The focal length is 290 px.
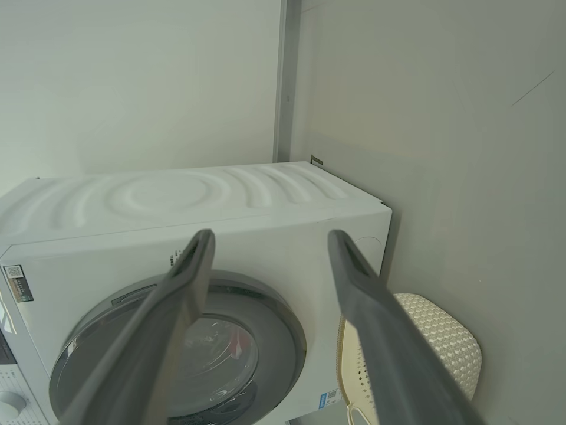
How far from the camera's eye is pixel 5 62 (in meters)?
0.550

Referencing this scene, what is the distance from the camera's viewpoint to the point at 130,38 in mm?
618

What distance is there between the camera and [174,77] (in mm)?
681

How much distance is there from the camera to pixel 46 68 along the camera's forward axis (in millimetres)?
582

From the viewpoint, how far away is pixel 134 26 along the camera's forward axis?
614 mm

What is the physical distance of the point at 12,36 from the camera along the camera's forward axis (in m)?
0.539

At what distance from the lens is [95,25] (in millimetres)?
587

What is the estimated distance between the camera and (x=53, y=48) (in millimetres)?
572

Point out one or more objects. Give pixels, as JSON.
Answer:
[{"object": "wall", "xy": [473, 147]}, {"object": "washing machine", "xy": [177, 201]}, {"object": "basket", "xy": [450, 336]}]
